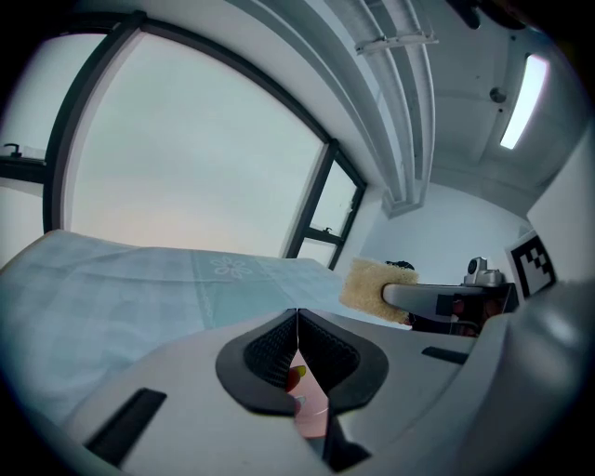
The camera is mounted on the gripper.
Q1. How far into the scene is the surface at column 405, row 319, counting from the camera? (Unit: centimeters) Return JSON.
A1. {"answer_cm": 12.2}

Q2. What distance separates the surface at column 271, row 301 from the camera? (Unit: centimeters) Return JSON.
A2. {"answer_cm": 40.3}

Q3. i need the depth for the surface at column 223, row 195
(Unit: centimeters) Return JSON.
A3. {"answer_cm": 79.0}

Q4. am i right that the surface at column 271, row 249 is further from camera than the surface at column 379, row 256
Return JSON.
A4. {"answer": false}

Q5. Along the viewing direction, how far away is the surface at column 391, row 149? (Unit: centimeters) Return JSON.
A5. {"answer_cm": 114.5}

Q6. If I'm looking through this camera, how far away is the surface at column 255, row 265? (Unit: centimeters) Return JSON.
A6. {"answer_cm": 60.1}

